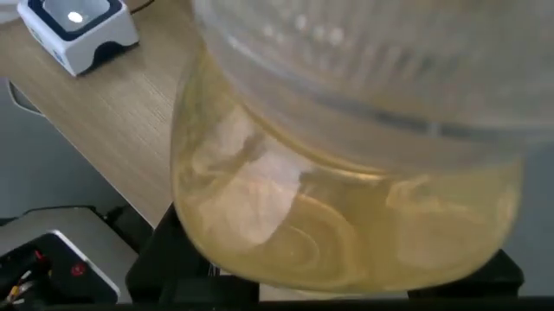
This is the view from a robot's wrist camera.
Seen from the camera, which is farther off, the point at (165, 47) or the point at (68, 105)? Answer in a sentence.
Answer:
It would be the point at (165, 47).
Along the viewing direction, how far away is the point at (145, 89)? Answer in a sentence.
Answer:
It's roughly 418 millimetres from the lens.
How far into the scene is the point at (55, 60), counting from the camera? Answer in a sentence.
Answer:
I'd say 401 millimetres.
